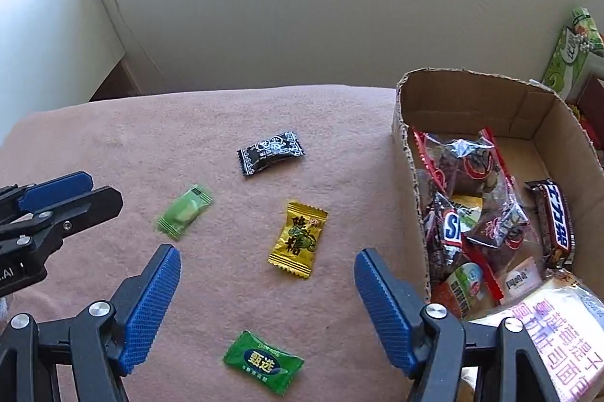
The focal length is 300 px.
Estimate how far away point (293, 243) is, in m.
0.19
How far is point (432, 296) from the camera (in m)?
0.14
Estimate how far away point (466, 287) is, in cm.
12.9
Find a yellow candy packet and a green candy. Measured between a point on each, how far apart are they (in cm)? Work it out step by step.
Yellow candy packet: at (293, 251), depth ≈ 18.5 cm
Green candy: at (275, 367), depth ≈ 14.2 cm
Difference across the image ≈ 6.2 cm
Depth difference = 18.5 − 14.2 = 4.3 cm
Distance = √(difference across the image² + depth difference²) = √(6.2² + 4.3²) = 7.5 cm
